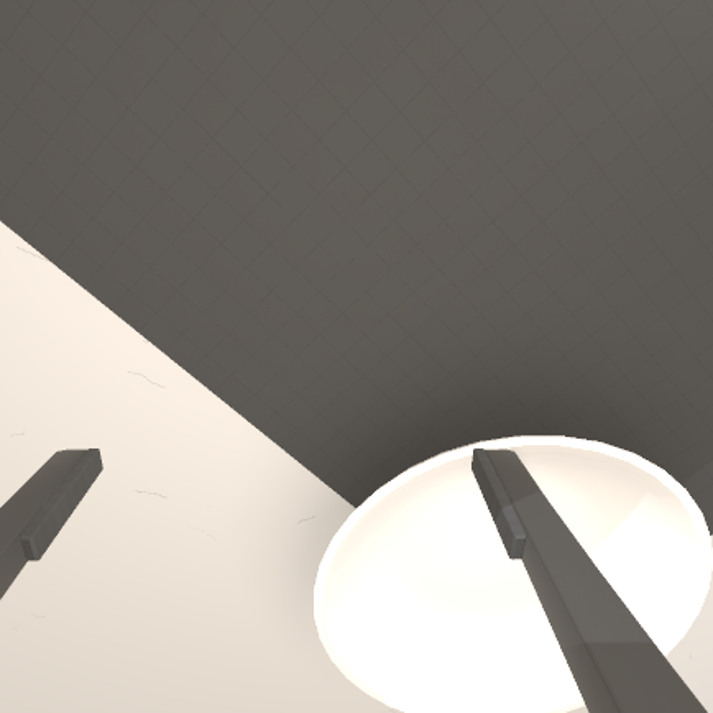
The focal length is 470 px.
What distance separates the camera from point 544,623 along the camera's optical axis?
19.1cm

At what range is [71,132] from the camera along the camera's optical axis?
0.112 m

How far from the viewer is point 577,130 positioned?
12.0 centimetres

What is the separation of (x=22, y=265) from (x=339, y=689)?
8.14 inches

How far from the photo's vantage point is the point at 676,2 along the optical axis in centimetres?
10.9

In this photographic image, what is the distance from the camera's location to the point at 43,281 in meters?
0.129

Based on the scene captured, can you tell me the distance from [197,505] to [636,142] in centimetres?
17.4

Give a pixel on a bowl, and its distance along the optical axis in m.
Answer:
(478, 610), 0.190 m

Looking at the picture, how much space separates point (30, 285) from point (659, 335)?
18.7 cm

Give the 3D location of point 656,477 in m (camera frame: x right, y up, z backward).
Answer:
(0.084, -0.033, -0.141)

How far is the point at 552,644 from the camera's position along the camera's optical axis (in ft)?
0.624

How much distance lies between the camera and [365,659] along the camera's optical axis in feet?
0.578

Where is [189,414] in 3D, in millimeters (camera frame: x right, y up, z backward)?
(-54, -18, -151)

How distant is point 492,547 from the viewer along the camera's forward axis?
176 millimetres
